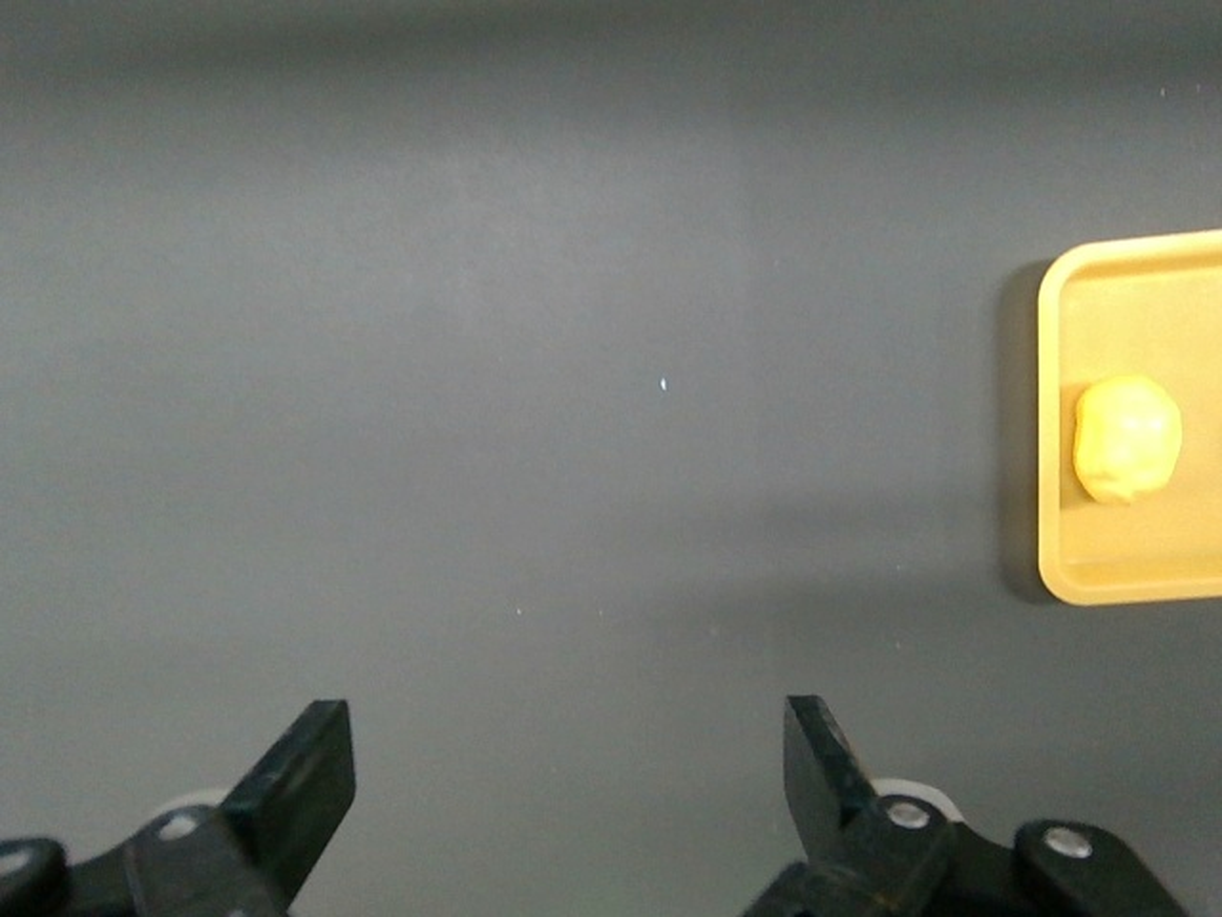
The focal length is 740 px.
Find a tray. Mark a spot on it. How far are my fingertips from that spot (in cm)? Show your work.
Where the fingertips would meet: at (570, 746), depth ≈ 16.4 cm
Tray: at (1135, 304), depth ≈ 53.8 cm
Forward = object depth - fingertip depth = 53.8 - 16.4 = 37.4 cm
Right of the fingertips ≈ 39.1 cm
Down from the fingertips ≈ -18.1 cm
Distance = √(forward² + right² + down²) = √(37.4² + 39.1² + (-18.1)²) = 57.1 cm
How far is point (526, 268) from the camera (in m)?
0.563
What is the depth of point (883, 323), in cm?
55.4
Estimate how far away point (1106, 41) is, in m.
0.513
